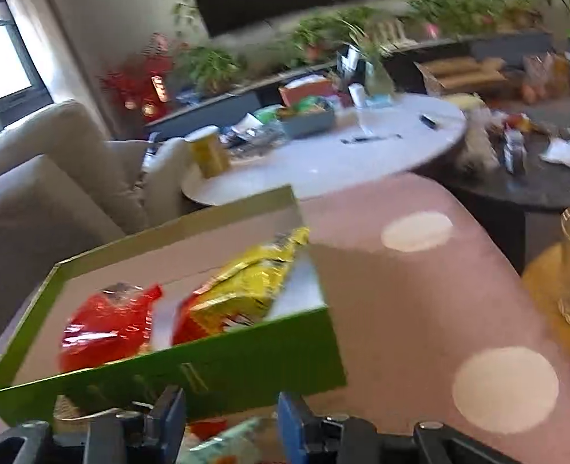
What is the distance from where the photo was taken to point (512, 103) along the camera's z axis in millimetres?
2118

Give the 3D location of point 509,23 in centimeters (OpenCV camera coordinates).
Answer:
(144.4, -135.7, 219.8)

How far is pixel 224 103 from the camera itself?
93.06 inches

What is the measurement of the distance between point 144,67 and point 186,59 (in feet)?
0.883

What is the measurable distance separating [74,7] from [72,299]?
2.535 metres

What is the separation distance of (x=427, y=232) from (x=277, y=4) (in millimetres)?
2342

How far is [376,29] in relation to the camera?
7.562ft

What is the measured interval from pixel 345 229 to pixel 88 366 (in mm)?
282

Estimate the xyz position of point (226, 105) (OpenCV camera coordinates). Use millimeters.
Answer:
(-316, -736, 2368)

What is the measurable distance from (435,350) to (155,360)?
184 mm

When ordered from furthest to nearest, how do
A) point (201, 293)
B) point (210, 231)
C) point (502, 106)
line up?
point (502, 106), point (210, 231), point (201, 293)

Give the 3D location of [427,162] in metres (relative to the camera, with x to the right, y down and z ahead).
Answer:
(0.280, -0.141, 0.799)

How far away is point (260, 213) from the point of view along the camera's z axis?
425 millimetres

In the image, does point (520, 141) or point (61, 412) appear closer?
point (61, 412)

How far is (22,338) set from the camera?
32.4cm

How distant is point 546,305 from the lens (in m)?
0.399

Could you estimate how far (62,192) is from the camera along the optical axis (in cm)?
61.1

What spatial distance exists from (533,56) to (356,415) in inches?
106.12

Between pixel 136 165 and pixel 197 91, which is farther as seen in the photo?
pixel 197 91

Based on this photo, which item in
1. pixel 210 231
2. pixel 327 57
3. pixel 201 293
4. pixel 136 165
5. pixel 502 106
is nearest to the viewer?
pixel 201 293

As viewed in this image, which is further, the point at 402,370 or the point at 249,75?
the point at 249,75

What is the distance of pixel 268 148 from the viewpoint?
1.135 metres

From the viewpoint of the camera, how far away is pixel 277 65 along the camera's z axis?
2.455m
